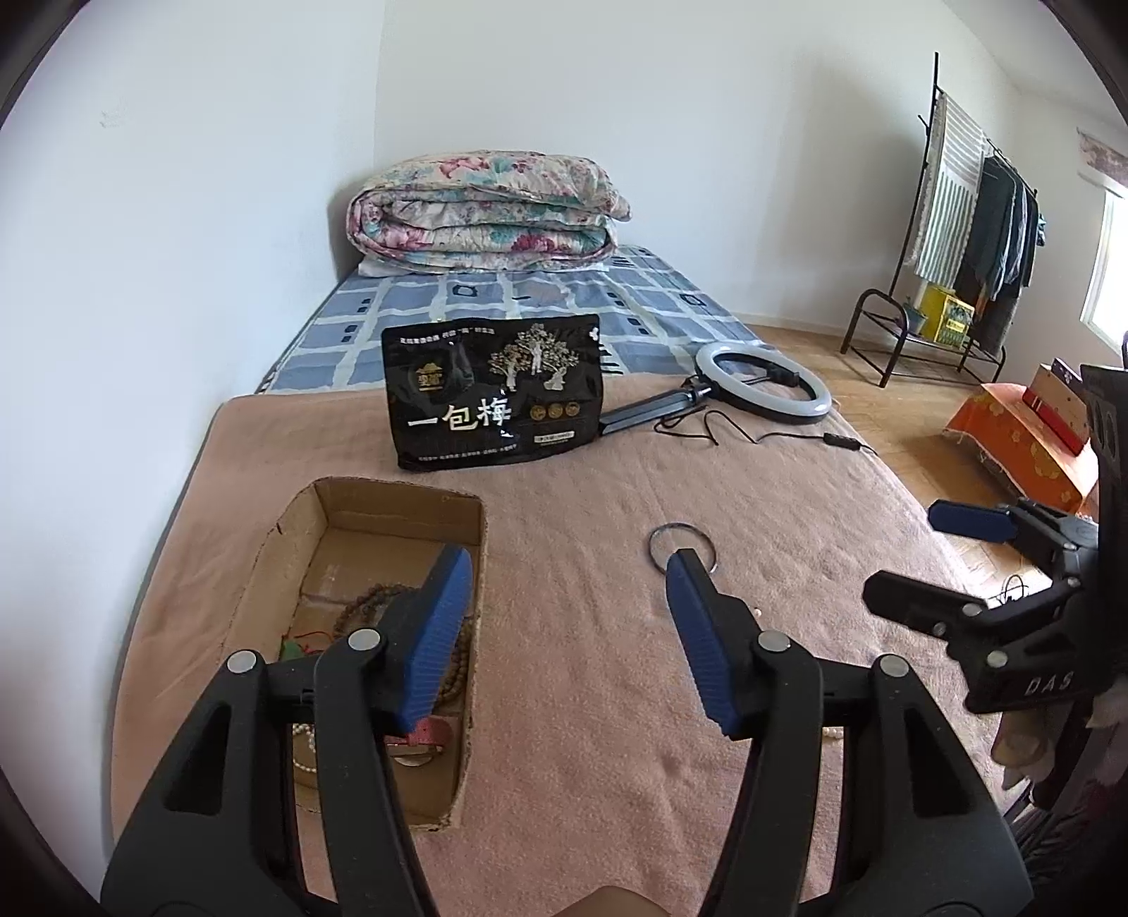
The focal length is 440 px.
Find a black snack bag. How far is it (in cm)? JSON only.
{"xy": [476, 389], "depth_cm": 44.5}
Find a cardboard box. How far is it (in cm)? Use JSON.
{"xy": [346, 536], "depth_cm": 36.2}
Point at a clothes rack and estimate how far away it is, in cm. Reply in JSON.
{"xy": [894, 323], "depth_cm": 160.6}
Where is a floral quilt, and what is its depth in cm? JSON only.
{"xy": [483, 208], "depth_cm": 97.9}
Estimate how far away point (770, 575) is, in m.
0.381
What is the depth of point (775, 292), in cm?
181.1
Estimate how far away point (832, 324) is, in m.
1.968
